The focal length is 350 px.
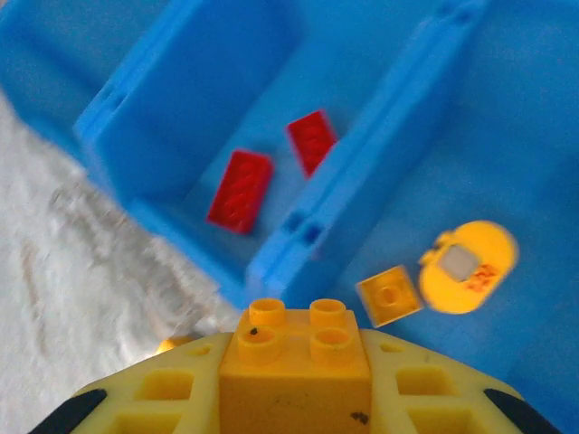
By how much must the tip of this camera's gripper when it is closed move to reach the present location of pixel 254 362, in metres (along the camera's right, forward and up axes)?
(-0.008, -0.021, 0.006)

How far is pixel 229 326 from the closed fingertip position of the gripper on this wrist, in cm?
20.6

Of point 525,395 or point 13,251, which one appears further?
point 13,251

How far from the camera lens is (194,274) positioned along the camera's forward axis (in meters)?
0.304

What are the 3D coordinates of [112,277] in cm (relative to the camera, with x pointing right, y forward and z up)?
(-16.4, 32.4, -5.5)

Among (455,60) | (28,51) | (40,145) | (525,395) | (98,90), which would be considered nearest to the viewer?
(455,60)

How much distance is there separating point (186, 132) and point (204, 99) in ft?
0.096

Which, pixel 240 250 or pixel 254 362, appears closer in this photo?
pixel 254 362

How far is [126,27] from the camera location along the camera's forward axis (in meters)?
0.346

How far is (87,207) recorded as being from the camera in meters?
0.350

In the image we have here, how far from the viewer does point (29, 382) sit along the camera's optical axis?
0.320 metres

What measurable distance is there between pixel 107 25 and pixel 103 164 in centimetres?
18.4

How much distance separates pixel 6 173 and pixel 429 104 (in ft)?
1.441

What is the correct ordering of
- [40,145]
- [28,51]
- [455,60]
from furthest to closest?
[40,145]
[28,51]
[455,60]

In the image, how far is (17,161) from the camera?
39.0 centimetres

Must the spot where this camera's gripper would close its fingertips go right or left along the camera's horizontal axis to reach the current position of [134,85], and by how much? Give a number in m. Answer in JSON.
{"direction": "left", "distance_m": 0.100}

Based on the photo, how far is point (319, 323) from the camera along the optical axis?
83mm

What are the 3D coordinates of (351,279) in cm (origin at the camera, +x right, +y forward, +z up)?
(4.6, 26.7, -4.7)

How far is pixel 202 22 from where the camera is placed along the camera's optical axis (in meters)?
0.232

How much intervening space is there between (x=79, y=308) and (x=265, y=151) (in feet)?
0.741

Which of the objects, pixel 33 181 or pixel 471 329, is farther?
pixel 33 181

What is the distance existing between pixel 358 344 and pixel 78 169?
38.0 centimetres

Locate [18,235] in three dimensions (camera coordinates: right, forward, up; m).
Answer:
(-0.284, 0.365, -0.019)

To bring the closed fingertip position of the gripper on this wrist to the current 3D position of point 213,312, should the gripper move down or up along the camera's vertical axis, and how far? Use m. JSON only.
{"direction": "down", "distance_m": 0.043}

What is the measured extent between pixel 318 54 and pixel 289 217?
208 mm

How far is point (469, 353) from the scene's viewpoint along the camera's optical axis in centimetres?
23.6

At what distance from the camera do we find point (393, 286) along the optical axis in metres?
0.235
